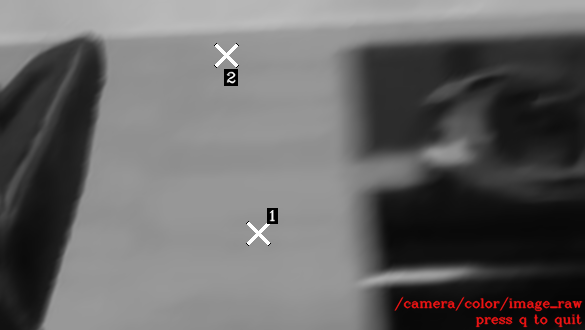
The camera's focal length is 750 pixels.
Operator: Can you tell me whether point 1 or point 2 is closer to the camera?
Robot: Point 1
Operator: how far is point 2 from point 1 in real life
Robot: 0.291 meters
